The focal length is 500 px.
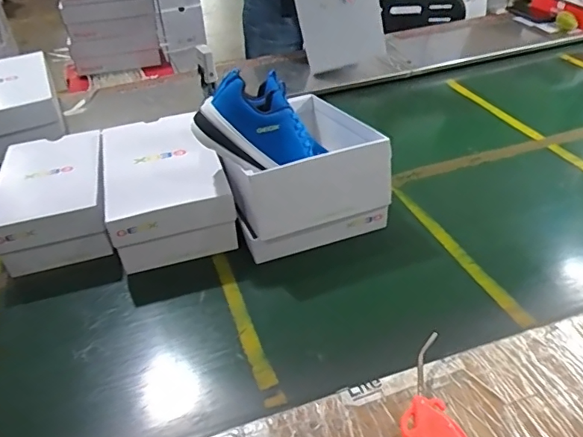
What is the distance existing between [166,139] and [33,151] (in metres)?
0.243

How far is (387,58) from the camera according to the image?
4.289 ft

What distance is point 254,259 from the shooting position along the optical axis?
30.33 inches

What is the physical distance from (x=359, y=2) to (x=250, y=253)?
736mm

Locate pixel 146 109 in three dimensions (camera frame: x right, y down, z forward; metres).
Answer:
(-0.369, -0.278, 1.250)

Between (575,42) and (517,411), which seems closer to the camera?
(517,411)

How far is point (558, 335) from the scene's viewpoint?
2.010ft

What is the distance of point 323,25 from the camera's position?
1.207 metres

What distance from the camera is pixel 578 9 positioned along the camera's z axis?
1.424 meters

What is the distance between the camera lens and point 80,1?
1448mm

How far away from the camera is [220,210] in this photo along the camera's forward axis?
751mm

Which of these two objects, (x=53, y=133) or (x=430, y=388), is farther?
(x=53, y=133)

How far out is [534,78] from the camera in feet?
4.793

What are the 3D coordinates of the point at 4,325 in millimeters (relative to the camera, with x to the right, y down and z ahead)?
(-414, 154, 701)

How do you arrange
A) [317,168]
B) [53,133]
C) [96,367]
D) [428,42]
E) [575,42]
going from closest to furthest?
[96,367]
[317,168]
[53,133]
[575,42]
[428,42]

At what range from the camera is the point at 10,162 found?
861 mm

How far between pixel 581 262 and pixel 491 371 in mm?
298

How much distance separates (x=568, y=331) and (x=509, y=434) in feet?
0.571

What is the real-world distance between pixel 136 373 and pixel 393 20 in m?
1.550

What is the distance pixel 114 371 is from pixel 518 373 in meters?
0.489

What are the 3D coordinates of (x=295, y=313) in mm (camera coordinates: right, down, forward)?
(6, 134, 699)

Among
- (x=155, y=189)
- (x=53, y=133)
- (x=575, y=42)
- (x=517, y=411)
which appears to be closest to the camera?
(x=517, y=411)

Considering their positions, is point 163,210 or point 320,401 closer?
point 320,401
